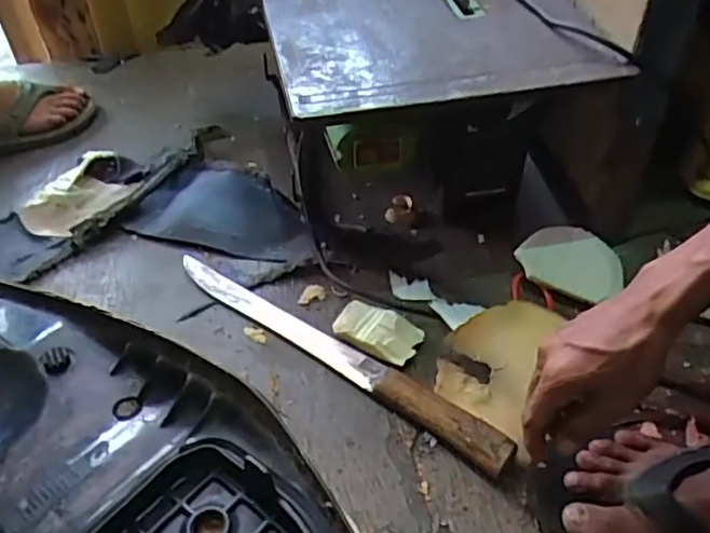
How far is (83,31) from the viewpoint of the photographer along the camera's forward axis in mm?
1073

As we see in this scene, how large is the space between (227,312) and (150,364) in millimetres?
154

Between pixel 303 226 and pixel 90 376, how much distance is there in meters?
0.303

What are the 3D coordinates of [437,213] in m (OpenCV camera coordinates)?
(0.106, -0.069, 0.819)

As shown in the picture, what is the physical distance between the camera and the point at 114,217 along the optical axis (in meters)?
0.790

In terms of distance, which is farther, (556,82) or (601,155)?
(601,155)

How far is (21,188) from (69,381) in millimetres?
423

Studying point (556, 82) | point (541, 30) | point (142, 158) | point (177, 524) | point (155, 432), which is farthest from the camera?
point (142, 158)

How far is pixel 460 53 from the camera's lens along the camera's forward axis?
2.043 feet

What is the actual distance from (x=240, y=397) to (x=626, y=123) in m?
0.474

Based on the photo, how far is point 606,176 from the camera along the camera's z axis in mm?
700

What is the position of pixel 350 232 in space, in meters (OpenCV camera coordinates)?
(-0.006, -0.039, 0.731)

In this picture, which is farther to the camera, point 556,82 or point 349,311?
point 349,311

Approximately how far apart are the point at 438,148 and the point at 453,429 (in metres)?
0.289

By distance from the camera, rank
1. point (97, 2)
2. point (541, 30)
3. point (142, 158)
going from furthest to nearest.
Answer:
1. point (97, 2)
2. point (142, 158)
3. point (541, 30)

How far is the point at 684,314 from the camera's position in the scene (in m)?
0.441

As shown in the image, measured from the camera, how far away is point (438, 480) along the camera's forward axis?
0.568 m

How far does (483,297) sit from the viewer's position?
746 millimetres

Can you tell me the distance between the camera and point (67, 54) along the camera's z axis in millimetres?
1088

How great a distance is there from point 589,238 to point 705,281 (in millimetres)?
309

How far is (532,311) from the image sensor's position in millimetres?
648

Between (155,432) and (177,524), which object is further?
(155,432)

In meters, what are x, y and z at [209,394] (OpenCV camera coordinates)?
(-0.117, 0.103, 0.515)
